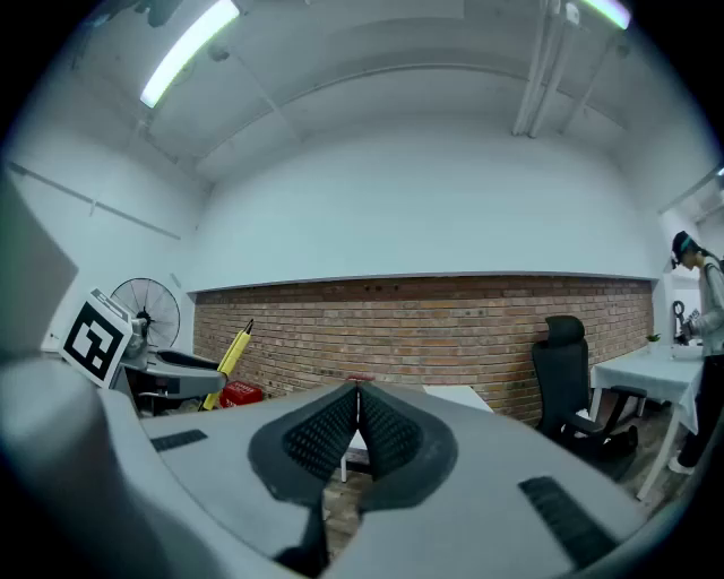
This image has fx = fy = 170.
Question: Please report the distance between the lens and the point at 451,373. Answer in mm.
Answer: 893

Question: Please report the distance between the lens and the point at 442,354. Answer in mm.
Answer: 927

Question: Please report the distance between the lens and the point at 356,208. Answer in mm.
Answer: 1051

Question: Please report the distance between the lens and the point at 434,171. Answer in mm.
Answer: 947

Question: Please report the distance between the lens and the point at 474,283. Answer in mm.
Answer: 937

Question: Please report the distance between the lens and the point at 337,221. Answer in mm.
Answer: 1076

